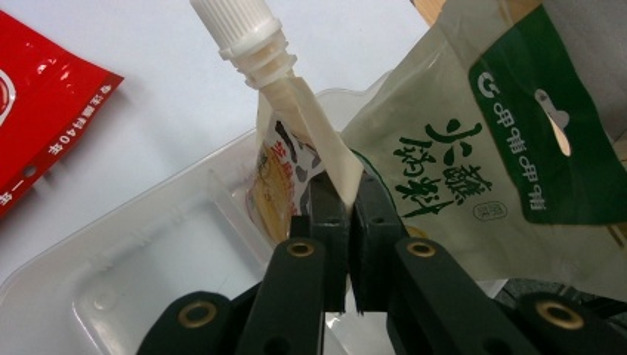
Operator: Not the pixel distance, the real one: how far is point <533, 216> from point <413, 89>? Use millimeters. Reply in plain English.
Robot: The Euclidean distance from point <533, 216> to point <413, 89> measures 80 mm.
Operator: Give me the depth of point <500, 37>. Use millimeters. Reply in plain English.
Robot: Judging by eye, point <500, 37> is 117 mm from the camera.
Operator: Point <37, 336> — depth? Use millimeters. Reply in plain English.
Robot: From where the picture was taken, point <37, 336> is about 179 mm away.
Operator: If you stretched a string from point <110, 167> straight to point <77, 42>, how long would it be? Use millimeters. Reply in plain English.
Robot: The Euclidean distance from point <110, 167> to point <77, 42> measures 96 mm.
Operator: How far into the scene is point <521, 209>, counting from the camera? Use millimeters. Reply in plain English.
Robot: Point <521, 209> is at a depth of 137 mm.
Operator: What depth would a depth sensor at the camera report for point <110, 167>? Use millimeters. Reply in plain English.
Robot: Point <110, 167> has a depth from the camera of 211 mm.
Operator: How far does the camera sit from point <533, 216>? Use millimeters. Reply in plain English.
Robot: From the lens, point <533, 216> is about 132 mm away.
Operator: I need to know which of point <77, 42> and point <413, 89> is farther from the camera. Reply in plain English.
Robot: Of point <77, 42> and point <413, 89>, the camera is farther from point <77, 42>.
